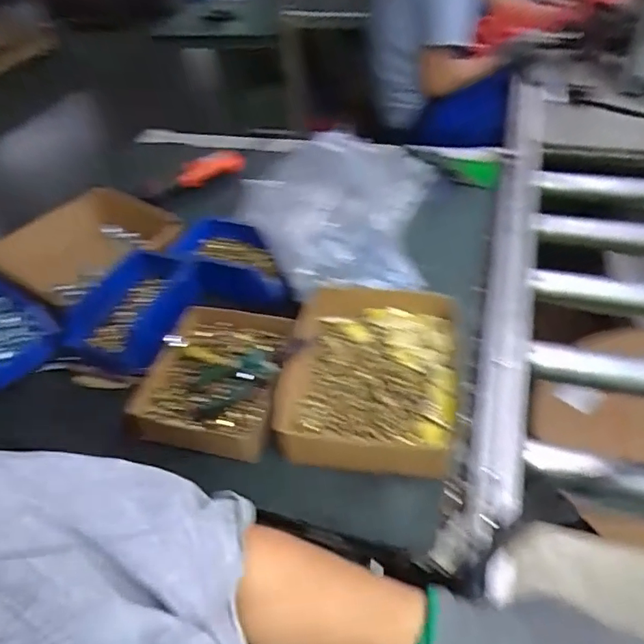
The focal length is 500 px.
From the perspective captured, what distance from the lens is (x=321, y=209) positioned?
0.644 meters

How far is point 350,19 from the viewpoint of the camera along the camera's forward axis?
5.476 ft

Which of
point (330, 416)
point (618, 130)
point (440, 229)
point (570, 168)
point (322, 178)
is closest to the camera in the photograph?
point (330, 416)

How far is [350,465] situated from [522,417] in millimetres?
227

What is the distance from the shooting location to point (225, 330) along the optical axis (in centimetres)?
61.7

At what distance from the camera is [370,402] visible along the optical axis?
53.1 centimetres

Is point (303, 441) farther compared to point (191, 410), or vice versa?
point (191, 410)

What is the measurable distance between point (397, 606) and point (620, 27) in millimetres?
1419

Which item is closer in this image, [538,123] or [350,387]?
[350,387]

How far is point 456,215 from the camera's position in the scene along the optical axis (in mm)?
846

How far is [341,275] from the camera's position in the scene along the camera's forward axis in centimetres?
60.1

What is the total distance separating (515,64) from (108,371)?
1.235 metres

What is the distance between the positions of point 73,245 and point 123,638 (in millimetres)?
714

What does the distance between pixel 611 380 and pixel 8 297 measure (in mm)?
759

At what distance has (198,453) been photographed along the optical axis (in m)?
0.511

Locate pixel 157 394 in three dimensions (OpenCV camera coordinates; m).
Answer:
(-0.183, 0.081, 0.558)

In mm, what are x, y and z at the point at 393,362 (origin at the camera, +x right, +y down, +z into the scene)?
(80, 45, 561)

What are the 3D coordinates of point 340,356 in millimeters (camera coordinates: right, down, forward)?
(21, 39, 575)

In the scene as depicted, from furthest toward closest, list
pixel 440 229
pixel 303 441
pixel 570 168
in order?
pixel 570 168, pixel 440 229, pixel 303 441

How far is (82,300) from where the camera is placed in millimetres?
672

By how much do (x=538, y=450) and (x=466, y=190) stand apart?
1.590 ft

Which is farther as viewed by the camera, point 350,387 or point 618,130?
point 618,130

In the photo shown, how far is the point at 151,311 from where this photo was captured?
25.48 inches
